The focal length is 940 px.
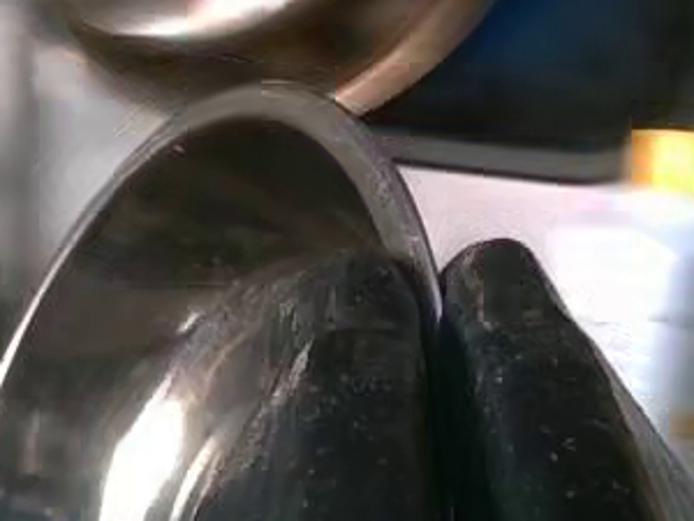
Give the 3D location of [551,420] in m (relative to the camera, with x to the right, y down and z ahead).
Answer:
(0.015, 0.011, 0.067)

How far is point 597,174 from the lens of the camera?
0.391 metres

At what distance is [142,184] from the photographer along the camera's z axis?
0.178m

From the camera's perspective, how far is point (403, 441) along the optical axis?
6.7cm

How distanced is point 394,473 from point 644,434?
0.020 meters

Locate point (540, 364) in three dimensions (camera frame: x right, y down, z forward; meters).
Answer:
(0.015, 0.008, 0.073)

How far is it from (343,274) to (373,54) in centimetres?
27.7

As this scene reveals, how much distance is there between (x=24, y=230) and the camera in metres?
0.461

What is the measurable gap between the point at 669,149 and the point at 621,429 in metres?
0.310

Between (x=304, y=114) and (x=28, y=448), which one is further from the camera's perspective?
(x=28, y=448)

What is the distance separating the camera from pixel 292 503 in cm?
6.1

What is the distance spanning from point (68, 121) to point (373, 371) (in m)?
0.419

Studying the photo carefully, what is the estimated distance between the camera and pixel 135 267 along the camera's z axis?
191 mm

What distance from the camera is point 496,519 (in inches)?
2.49

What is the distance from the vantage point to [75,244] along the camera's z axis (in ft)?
0.618

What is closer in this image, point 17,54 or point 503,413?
point 503,413

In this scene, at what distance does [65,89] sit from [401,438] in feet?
1.405

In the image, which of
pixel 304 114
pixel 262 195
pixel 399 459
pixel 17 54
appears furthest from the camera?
pixel 17 54

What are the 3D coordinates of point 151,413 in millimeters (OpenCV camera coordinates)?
(-41, 32, 197)

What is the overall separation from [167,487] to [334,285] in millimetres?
119

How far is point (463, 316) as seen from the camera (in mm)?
85

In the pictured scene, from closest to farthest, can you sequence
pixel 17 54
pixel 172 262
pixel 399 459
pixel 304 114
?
pixel 399 459 < pixel 304 114 < pixel 172 262 < pixel 17 54
